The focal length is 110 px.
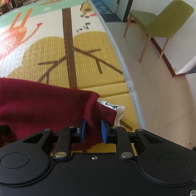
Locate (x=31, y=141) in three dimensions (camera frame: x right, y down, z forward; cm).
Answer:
(-5.0, 3.3, 7.0)

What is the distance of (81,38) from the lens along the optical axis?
269mm

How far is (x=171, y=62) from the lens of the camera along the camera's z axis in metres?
1.24

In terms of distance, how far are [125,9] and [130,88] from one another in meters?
1.86

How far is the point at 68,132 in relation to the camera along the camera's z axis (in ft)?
0.28

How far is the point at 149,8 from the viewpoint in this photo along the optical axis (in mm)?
1095

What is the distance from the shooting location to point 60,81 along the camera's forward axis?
0.726ft

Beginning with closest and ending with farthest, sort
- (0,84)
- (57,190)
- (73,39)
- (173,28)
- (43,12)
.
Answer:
(57,190) → (0,84) → (73,39) → (43,12) → (173,28)

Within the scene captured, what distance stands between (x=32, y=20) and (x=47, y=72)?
1.007 ft

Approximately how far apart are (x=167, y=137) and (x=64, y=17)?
128.7 centimetres

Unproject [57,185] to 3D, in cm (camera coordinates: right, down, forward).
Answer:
(-1.7, 3.8, 3.5)

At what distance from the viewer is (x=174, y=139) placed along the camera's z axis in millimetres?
976

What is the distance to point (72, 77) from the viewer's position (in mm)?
227

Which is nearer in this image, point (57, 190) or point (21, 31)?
point (57, 190)

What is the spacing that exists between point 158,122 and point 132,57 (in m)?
0.81

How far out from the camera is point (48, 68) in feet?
0.75

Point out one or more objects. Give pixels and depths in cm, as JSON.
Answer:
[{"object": "cuff", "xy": [104, 111], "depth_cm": 15.8}]

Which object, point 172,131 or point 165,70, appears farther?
point 165,70
